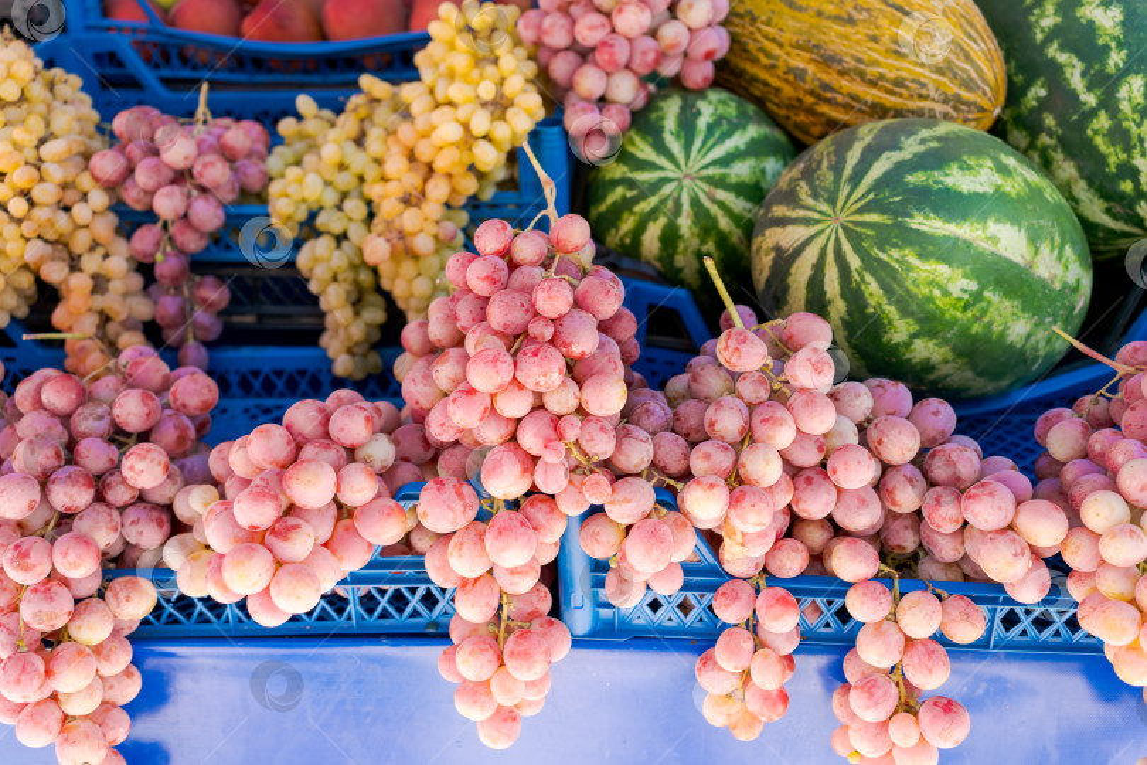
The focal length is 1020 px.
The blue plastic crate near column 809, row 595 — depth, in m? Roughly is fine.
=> 0.54
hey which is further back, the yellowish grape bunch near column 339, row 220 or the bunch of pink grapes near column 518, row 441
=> yellowish grape bunch
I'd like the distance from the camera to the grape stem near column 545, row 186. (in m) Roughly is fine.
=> 0.54
